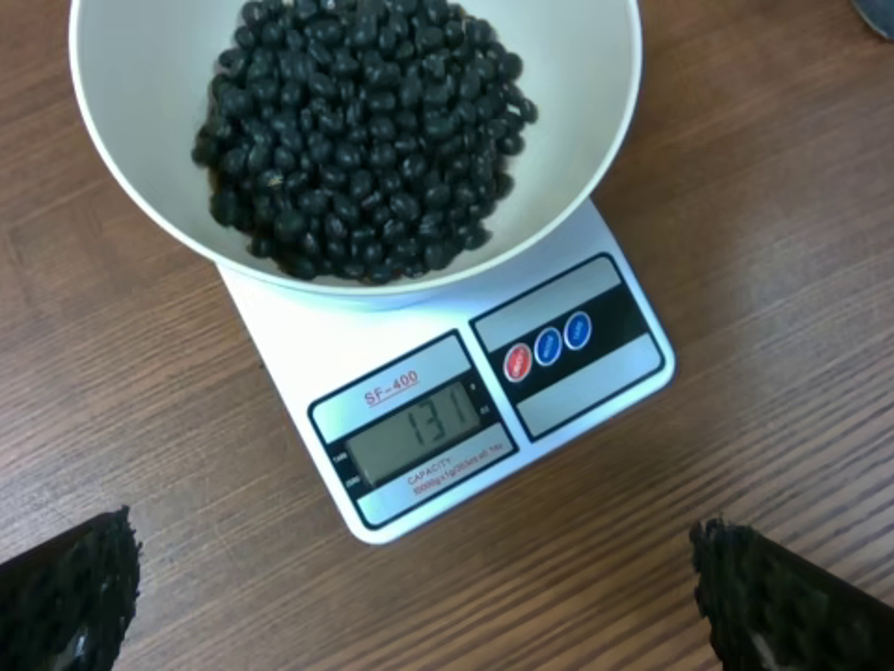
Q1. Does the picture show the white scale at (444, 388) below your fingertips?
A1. no

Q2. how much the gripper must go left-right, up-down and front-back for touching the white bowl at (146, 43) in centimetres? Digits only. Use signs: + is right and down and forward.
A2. -9.6, -7.2, 15.4

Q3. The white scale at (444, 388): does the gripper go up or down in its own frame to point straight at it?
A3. down

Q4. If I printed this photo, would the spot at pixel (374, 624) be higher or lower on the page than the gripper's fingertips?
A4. lower

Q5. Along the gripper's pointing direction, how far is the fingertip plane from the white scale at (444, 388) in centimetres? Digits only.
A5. 13.9

